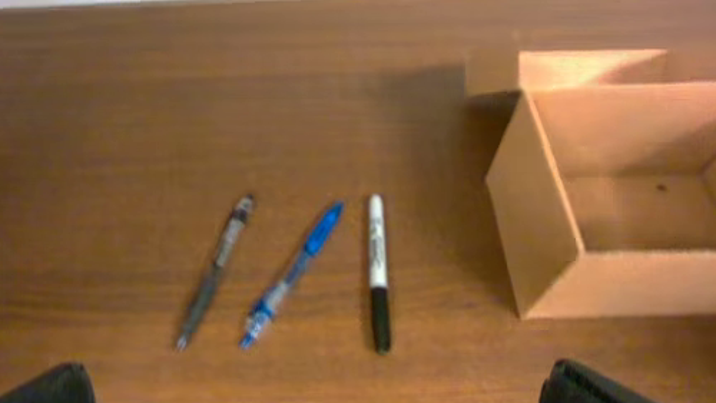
Operator: Which way should the camera turn, right or left, for the grey pen at column 242, row 211 to leave the frame before whatever is at the centre of the current view does?
Robot: right
Operator: Would turning the camera left swing it toward or away from the grey pen at column 242, row 211?
Robot: toward
